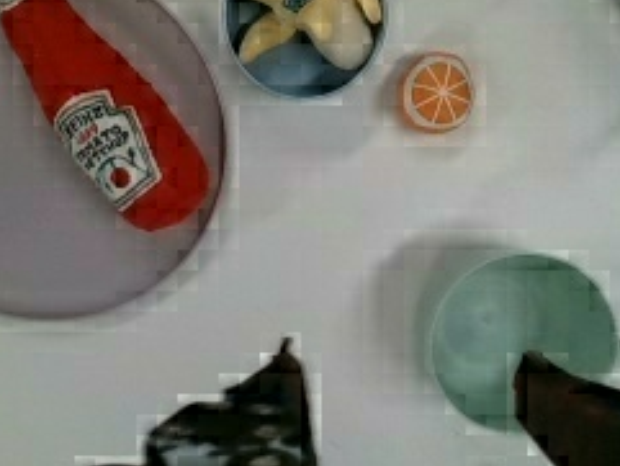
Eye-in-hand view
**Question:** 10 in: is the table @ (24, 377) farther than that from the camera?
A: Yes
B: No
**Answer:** A

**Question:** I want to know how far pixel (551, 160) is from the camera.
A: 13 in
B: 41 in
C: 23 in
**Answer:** C

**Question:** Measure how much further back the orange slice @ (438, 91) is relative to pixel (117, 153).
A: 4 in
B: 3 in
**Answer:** B

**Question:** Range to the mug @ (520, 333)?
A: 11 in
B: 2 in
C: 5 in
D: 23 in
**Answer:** D

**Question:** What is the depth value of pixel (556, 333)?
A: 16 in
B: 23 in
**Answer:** B

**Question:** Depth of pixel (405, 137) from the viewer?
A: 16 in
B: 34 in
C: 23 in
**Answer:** C

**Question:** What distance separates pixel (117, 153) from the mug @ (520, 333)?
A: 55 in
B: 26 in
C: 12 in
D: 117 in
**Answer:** C

